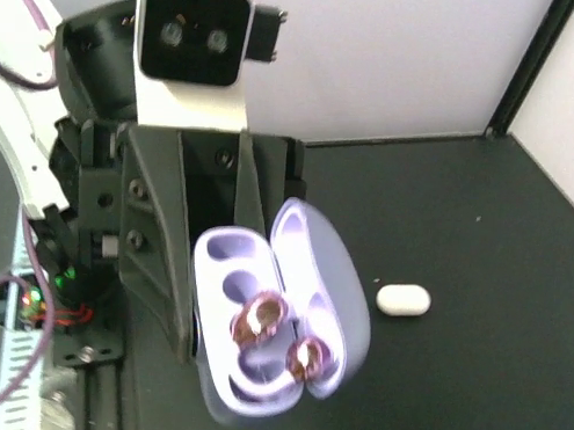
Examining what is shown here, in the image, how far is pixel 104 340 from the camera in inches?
20.91

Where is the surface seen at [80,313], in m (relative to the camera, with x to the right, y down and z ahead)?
(-0.220, 0.105, 0.536)

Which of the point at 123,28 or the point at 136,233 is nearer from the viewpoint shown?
the point at 136,233

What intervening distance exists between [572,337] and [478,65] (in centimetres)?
49.7

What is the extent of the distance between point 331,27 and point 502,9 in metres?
0.297

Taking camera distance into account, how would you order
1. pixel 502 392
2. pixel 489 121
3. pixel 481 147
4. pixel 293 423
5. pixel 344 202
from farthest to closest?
pixel 489 121 > pixel 481 147 > pixel 344 202 > pixel 502 392 > pixel 293 423

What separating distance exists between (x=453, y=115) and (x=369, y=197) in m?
0.325

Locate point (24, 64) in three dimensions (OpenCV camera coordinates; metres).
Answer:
(-0.182, -0.105, 0.351)

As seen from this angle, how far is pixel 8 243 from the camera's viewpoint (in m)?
0.609

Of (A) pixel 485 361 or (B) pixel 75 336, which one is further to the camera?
(A) pixel 485 361

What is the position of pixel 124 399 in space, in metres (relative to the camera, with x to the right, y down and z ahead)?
(-0.162, 0.184, 0.501)

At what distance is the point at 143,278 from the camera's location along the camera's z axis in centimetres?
19.8

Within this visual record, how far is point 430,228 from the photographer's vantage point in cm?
73.9

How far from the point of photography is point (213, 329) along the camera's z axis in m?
0.144

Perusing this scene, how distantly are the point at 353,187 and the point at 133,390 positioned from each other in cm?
43.4

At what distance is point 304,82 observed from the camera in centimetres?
82.5

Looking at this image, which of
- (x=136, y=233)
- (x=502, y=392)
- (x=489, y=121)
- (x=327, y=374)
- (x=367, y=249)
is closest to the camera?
(x=327, y=374)

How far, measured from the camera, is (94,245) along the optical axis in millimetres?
226

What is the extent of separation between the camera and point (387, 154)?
33.64 inches

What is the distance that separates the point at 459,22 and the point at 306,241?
2.571 ft

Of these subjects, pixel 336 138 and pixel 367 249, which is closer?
pixel 367 249

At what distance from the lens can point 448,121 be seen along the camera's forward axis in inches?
38.48

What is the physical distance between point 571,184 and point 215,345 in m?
0.886
